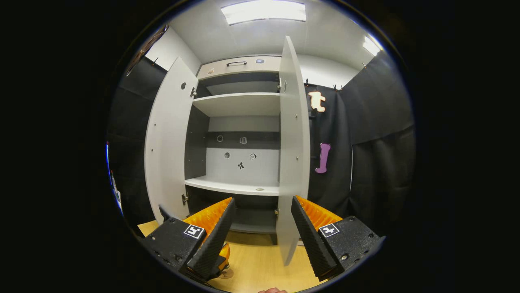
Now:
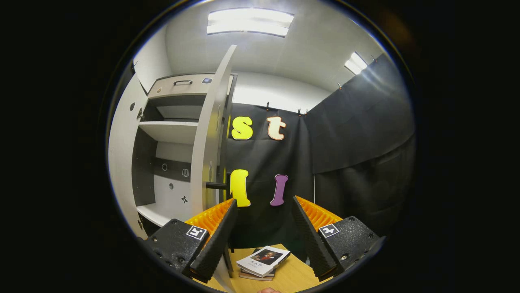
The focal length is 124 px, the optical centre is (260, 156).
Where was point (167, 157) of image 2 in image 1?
[222, 129]
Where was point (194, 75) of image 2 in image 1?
[242, 59]
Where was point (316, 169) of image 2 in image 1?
[353, 140]
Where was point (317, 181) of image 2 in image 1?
[355, 151]
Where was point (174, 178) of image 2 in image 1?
[231, 147]
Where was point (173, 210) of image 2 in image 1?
[230, 176]
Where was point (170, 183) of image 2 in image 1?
[225, 153]
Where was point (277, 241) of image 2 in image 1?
hidden
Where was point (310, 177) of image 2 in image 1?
[349, 147]
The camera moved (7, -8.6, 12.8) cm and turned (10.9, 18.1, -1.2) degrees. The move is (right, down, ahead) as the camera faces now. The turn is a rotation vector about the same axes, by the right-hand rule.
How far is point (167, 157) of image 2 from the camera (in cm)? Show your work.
Match in image 1: (222, 129)
Lens distortion: too large to triangulate
Depth ~ 57.4 cm
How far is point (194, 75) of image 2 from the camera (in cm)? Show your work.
Match in image 1: (242, 59)
Lens distortion: too large to triangulate
Depth ~ 38.4 cm
